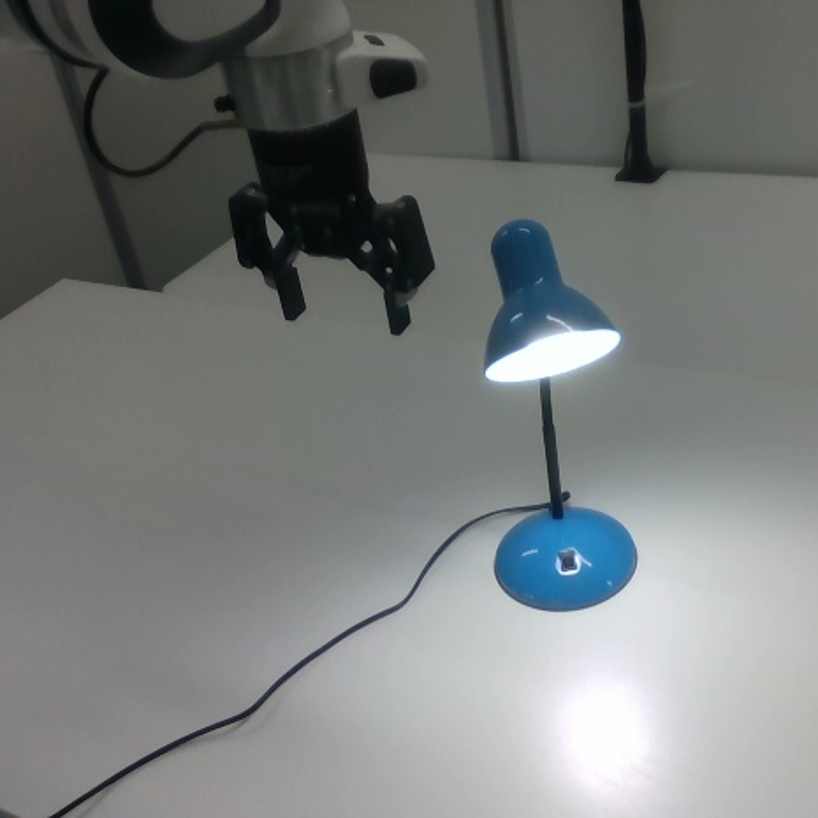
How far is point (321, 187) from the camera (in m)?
0.712
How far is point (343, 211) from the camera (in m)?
0.740
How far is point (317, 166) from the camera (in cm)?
70.4
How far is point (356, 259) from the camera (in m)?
0.753
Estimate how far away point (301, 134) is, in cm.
71.4
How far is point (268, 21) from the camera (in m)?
0.624
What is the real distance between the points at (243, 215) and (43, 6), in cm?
21.0
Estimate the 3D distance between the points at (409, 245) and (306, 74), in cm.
13.4
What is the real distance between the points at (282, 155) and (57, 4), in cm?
16.3
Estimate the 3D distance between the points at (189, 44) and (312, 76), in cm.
9.8
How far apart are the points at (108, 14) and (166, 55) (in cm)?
3.5
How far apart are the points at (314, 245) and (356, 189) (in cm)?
6.2
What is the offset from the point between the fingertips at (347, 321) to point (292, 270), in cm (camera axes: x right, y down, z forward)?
-4.2, -3.9, 0.1
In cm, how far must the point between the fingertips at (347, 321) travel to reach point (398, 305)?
5.8
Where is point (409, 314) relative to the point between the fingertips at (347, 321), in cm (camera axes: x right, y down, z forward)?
4.9, -0.3, -3.2
